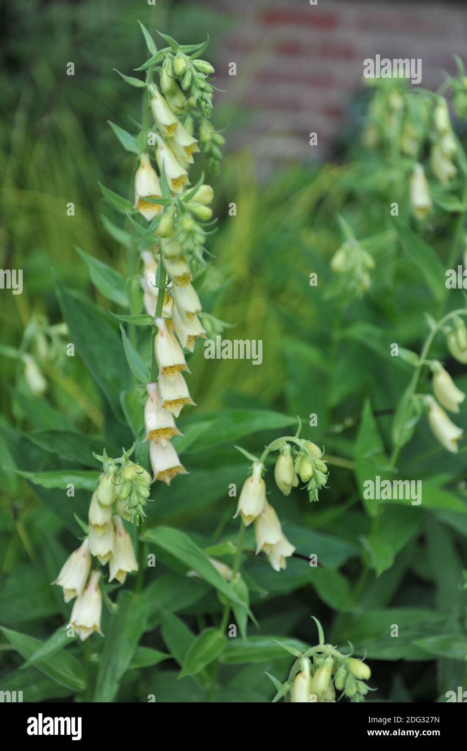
The green leaf located at (x=96, y=344): less than 1 m from camera? Write 1 for yes and 0 for no. -> 1
Would the green stem located at (x=227, y=605) be farther from the viewpoint than the spot at (x=371, y=371)? Write 1 for yes and 0 for no. -> 0
Which is closest to the camera between the spot at (x=465, y=483) and the bell-shaped flower located at (x=88, y=609)? -> The bell-shaped flower located at (x=88, y=609) is closer to the camera.
The spot at (x=17, y=595) — depth (m)? -> 0.719 m from the camera.
